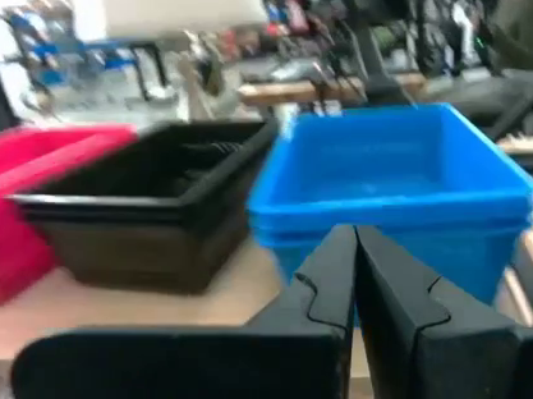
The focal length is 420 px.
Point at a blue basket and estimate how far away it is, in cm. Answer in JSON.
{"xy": [399, 166], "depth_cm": 30.8}
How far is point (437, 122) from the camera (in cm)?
29.5
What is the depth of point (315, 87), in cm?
183.0
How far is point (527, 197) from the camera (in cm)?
15.4
